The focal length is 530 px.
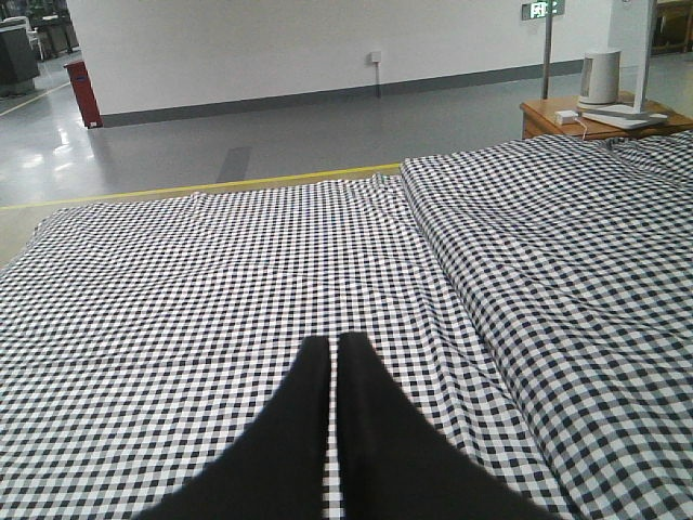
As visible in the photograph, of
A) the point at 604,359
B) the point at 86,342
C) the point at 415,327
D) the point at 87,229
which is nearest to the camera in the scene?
the point at 604,359

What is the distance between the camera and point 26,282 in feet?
3.897

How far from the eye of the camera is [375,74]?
14.859 feet

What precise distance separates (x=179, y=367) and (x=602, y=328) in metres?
0.619

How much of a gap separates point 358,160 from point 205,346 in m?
2.445

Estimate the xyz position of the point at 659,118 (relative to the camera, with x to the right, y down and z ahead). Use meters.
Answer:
(0.990, -0.369, 1.650)

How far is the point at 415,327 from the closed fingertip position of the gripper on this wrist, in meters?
0.777

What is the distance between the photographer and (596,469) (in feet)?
1.784

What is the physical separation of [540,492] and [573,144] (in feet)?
3.139

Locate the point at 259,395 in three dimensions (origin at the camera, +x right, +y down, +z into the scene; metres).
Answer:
(-0.108, 0.225, 0.775)

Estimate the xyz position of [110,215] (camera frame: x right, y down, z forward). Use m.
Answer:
(-0.615, -0.067, 1.484)

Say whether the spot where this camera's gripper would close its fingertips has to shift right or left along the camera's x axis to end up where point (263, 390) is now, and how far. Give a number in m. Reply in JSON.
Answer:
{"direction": "left", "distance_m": 0.104}

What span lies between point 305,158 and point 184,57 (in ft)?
5.795

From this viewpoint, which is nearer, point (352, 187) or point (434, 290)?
point (434, 290)

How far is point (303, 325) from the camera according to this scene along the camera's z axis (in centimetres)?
92.0

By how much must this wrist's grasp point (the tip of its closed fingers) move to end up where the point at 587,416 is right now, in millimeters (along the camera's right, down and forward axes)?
(272, 161, 466)

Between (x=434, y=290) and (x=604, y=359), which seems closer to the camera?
(x=604, y=359)

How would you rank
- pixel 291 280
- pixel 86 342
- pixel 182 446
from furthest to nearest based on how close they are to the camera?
pixel 291 280 > pixel 86 342 > pixel 182 446

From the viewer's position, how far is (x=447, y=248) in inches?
39.84

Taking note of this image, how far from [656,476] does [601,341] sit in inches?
7.98

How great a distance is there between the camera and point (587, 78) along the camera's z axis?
185.8 centimetres

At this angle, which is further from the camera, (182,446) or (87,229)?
(87,229)

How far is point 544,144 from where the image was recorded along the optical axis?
134.2 cm

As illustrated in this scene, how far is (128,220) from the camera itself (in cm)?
143.6

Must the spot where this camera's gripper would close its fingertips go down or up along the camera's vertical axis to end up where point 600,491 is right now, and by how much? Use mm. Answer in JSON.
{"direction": "down", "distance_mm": 215}

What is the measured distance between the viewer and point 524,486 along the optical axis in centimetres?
60.0

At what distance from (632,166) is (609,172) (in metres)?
0.086
